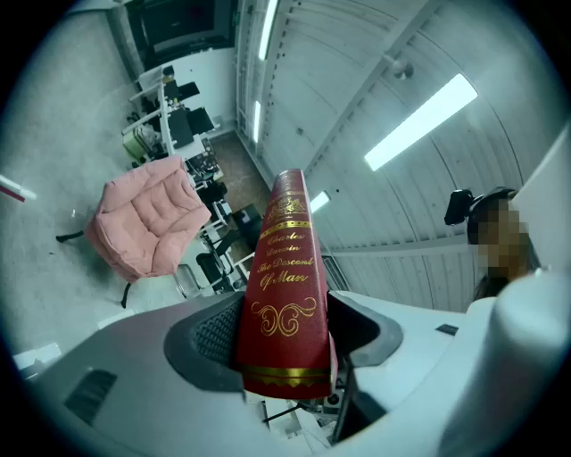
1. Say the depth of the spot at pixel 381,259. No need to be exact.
2.16 m.
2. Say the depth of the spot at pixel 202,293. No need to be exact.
1.71 m.
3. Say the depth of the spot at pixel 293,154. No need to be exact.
2.99 m.
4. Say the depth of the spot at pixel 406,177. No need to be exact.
1.23 m.
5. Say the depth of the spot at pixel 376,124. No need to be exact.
1.19 m.
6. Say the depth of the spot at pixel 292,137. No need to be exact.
2.68 m.
